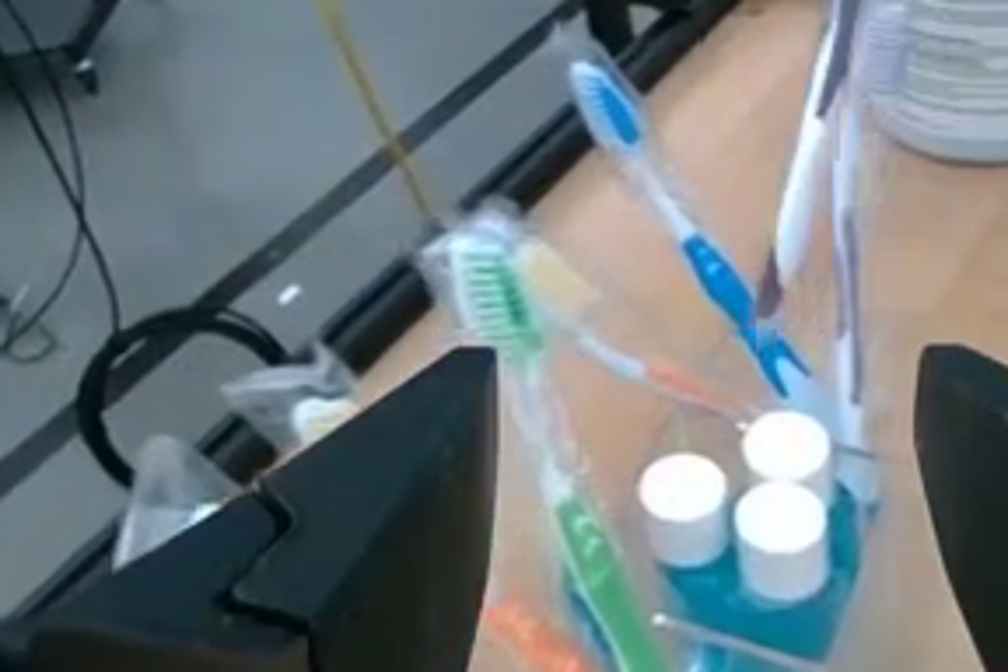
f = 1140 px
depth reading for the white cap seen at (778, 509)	28.2 centimetres
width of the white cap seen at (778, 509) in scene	2.2 centimetres
